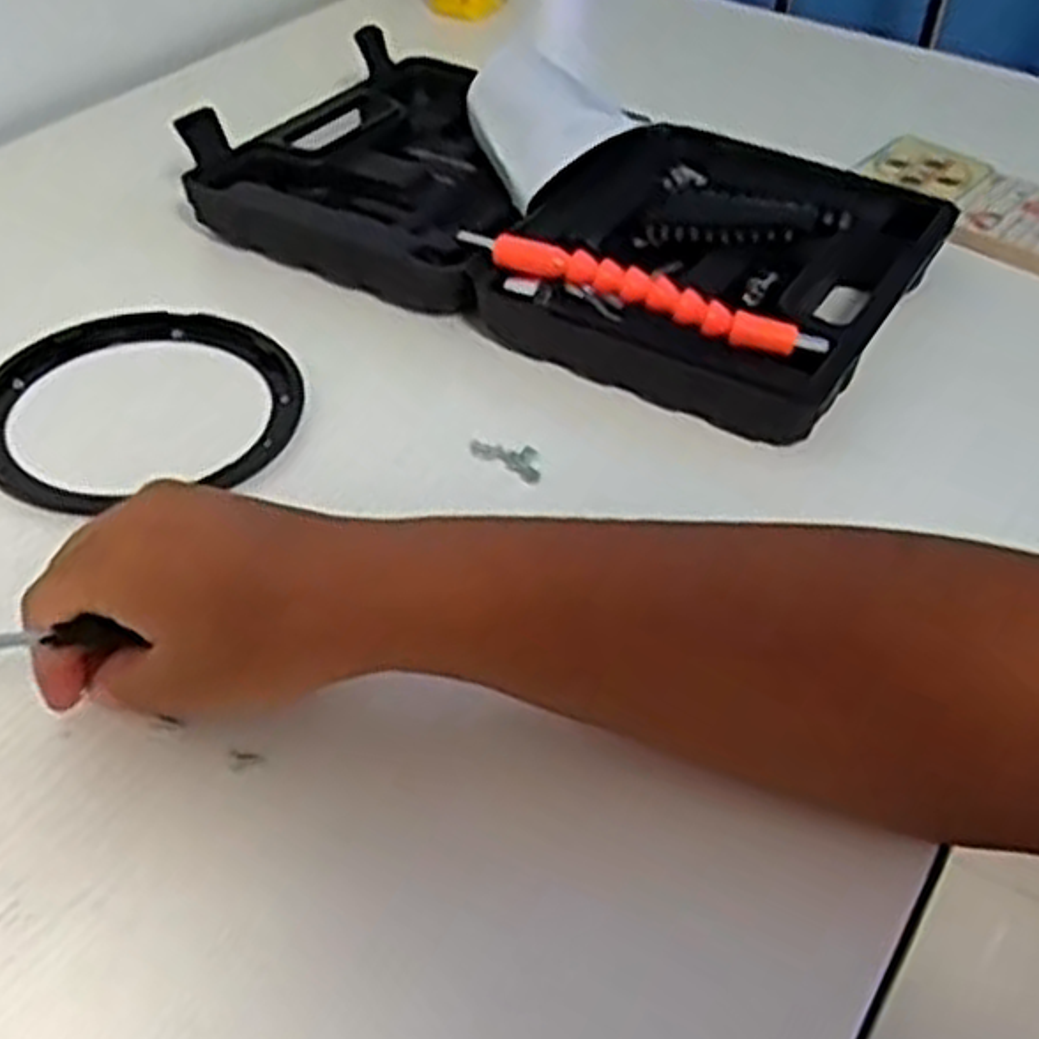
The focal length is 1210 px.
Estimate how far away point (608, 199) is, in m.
0.585
